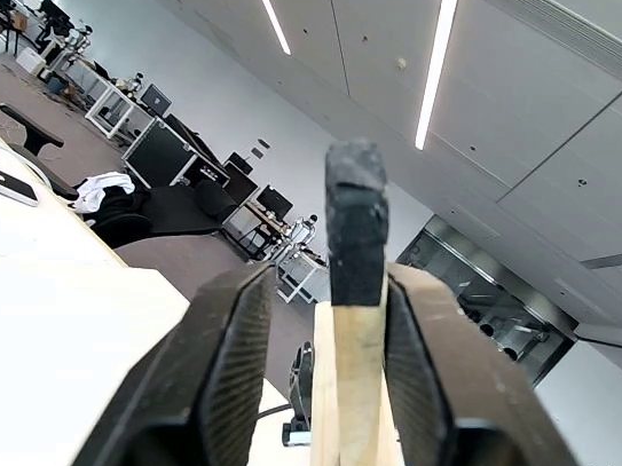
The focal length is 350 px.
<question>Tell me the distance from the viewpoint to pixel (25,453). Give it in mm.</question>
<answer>284 millimeters.</answer>
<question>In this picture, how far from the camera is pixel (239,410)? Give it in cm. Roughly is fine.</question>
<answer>7 centimeters.</answer>
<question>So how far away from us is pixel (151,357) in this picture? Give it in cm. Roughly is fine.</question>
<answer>6 centimeters.</answer>
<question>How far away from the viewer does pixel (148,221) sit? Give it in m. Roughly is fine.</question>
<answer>1.45 meters.</answer>
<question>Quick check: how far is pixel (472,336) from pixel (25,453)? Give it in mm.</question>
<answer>384 millimeters.</answer>
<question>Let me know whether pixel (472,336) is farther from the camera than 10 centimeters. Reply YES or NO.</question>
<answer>NO.</answer>
